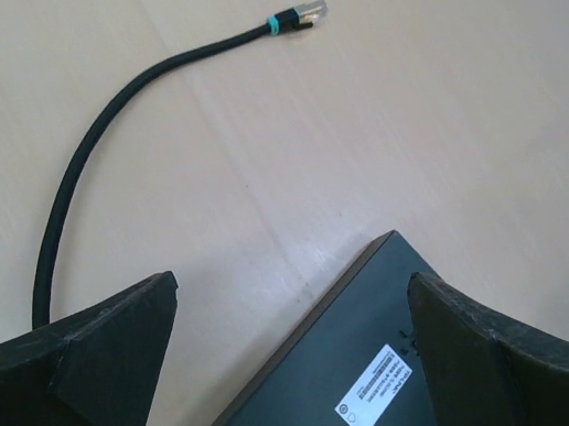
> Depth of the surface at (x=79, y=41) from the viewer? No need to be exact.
Approximately 25 cm
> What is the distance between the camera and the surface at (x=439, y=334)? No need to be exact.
Approximately 11 cm
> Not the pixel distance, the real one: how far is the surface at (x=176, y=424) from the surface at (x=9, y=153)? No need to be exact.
Approximately 16 cm
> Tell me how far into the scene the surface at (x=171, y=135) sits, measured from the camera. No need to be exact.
Approximately 25 cm
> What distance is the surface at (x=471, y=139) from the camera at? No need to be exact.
Approximately 33 cm
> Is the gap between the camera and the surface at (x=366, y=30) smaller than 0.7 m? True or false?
True
